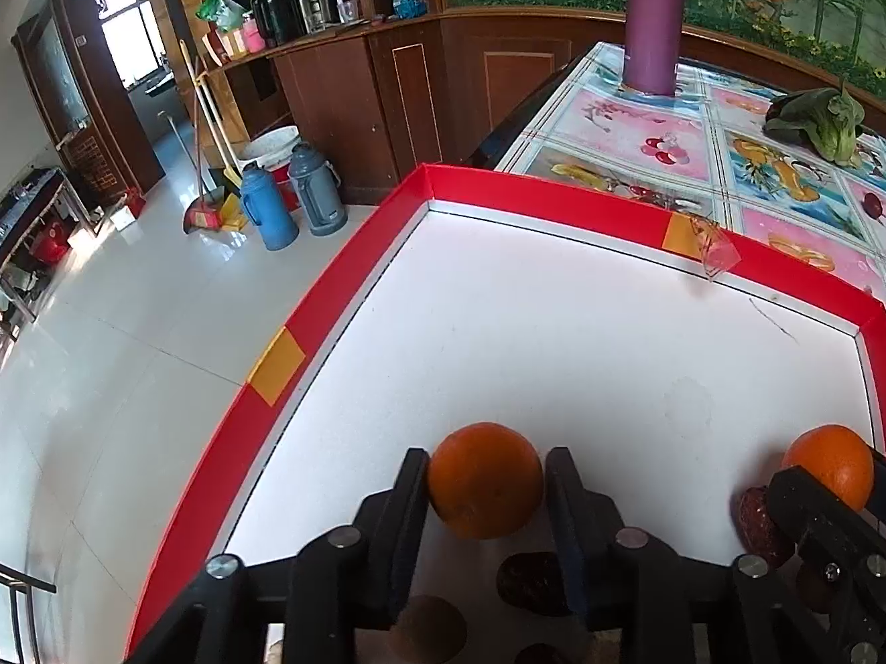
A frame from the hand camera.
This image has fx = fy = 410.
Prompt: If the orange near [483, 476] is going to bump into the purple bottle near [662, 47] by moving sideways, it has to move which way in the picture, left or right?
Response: right

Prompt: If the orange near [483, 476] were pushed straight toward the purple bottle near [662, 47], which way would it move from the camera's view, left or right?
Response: right

